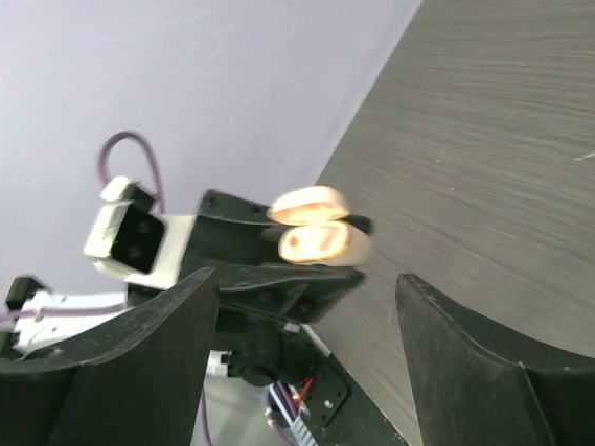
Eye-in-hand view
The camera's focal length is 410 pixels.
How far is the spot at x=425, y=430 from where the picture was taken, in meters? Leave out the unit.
0.109
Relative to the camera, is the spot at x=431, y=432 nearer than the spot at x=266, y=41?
yes
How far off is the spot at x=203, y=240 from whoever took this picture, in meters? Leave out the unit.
0.287
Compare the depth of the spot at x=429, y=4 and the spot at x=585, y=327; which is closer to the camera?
spot at x=585, y=327
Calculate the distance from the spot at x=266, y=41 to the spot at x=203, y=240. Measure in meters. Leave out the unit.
0.547
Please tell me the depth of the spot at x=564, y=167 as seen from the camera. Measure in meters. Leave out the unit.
0.437
